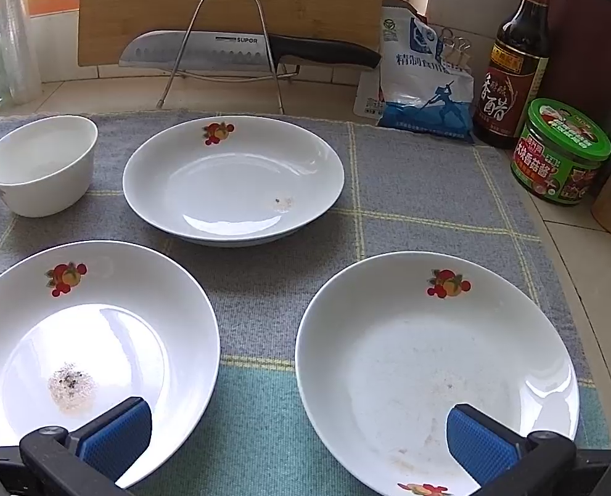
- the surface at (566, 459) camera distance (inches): 2.8
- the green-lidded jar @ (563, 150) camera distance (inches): 16.1
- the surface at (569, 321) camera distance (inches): 13.1
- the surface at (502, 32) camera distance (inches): 17.7
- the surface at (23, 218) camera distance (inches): 14.6
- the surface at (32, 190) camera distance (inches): 12.9
